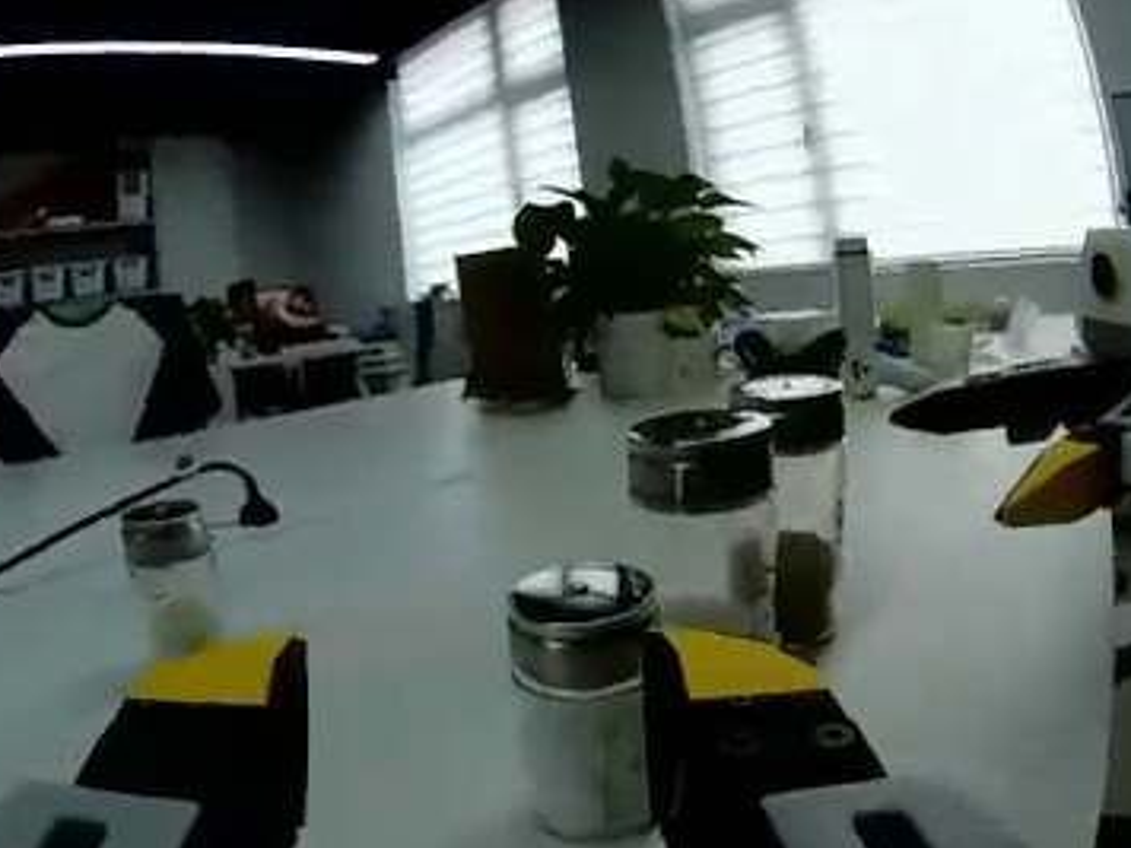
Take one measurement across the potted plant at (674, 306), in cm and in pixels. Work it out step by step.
True size ≈ 33.4 cm
Edge pixels: (607, 184), (711, 374)
Size in pixels = √((711 − 607)² + (374 − 184)²) = 217 px
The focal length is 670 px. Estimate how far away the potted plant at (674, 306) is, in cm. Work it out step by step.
Depth = focal length × true size / size in pixels = 670 × 33.4 / 217 = 103.1 cm
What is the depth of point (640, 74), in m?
2.782
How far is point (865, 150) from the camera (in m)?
2.054
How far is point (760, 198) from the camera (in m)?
2.444
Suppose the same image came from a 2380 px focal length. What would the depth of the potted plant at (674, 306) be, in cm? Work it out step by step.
Depth = focal length × true size / size in pixels = 2380 × 33.4 / 217 = 366.3 cm
